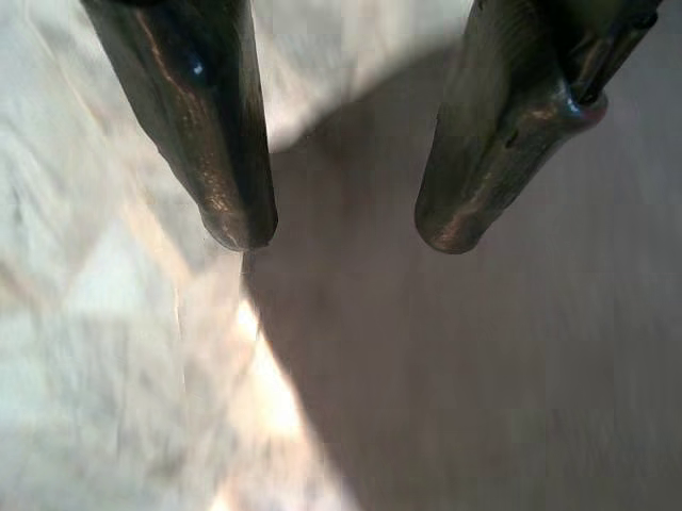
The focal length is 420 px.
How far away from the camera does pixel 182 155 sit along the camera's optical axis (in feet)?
0.208

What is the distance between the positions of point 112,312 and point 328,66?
2.160ft

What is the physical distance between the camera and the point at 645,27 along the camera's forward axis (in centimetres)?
5.6

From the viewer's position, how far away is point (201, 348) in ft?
2.934

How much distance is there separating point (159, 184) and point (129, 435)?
0.636 m

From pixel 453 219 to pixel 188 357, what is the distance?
0.923 meters

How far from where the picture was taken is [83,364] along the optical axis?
933 mm

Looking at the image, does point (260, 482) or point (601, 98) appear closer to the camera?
point (601, 98)

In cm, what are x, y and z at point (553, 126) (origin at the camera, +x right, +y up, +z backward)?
(3.0, 1.9, -6.0)

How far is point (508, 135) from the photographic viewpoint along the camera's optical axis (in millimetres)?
63

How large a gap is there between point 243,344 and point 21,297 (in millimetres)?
477

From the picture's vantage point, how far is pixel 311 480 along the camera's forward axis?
3.374ft

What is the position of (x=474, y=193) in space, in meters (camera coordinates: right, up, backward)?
(0.023, 0.011, -0.075)

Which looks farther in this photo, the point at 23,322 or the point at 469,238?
the point at 23,322

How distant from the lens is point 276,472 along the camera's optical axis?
1.025 m

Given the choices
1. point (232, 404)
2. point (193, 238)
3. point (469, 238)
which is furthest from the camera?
point (232, 404)

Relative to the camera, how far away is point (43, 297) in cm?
87.6

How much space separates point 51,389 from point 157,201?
21.65 inches

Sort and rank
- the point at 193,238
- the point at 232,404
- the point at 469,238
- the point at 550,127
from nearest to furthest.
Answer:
the point at 550,127, the point at 469,238, the point at 193,238, the point at 232,404

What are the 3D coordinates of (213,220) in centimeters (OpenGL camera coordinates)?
(-2.5, 0.7, -8.0)

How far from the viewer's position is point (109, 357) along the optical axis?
36.23 inches

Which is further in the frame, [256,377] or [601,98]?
[256,377]

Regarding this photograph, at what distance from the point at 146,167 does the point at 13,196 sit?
28.7cm
